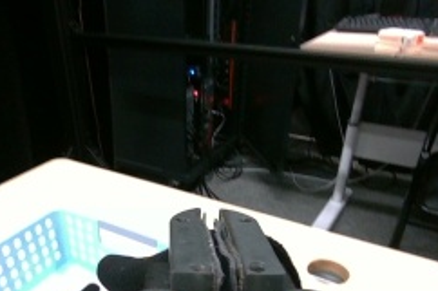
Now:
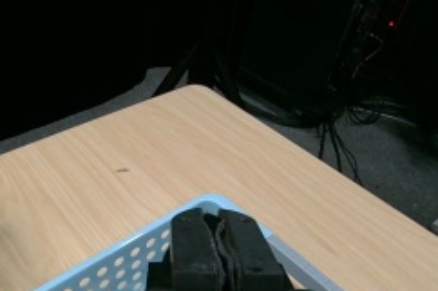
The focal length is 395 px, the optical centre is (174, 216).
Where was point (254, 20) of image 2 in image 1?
[117, 119]
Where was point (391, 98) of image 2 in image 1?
[247, 155]
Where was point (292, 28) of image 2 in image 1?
[148, 117]
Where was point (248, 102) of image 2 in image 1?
hidden
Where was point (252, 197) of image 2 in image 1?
[112, 216]
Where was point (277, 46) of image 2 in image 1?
[141, 134]
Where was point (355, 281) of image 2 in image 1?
hidden
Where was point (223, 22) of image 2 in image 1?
[90, 124]
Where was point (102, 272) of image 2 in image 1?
out of view
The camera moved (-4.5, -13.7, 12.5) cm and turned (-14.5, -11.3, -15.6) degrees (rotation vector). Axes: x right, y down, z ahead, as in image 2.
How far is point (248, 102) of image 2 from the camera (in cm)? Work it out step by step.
In image 1: hidden, so can't triangulate
Depth ~ 177.5 cm
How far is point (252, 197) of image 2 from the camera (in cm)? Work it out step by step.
In image 1: (112, 216)
Lens distortion: small
With the camera's turn undone = (112, 216) rotated by (14.5, 11.3, 15.6) degrees = (205, 109)
Parallax in y = 109 - 197 = -88 px
Pixels from centre = 109 - 216 = -107 px
Depth = (focal length * move down - pixels from centre * move ahead) / parallax = (395 * (-13.7) - (-107) * 12.5) / (-88) = (-5411.5 - (-1337.5)) / (-88) = -4074 / (-88) = 46.3 cm
